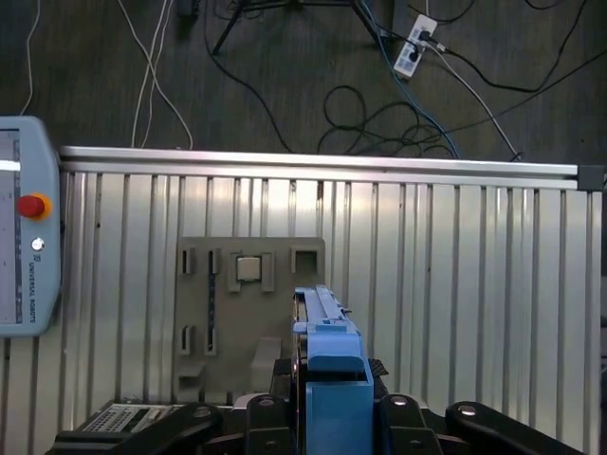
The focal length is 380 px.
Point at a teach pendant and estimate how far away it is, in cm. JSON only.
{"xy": [20, 227], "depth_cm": 50.0}
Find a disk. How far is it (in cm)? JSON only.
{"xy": [328, 322], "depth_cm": 14.4}
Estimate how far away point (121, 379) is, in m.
0.53
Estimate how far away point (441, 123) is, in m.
1.40
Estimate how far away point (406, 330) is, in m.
0.54
